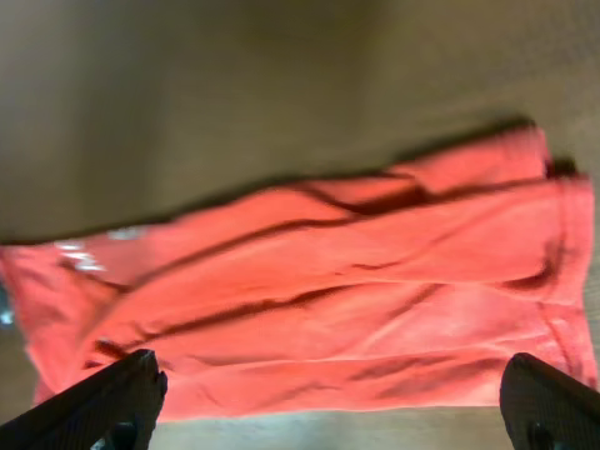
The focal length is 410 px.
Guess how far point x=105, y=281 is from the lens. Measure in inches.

18.4 in

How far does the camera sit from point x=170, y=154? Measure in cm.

36.1 cm

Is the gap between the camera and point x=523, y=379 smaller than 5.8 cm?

no

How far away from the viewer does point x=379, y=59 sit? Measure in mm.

242 mm

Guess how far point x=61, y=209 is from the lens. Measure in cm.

48.0 cm

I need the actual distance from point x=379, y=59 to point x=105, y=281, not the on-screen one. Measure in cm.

38.4 cm

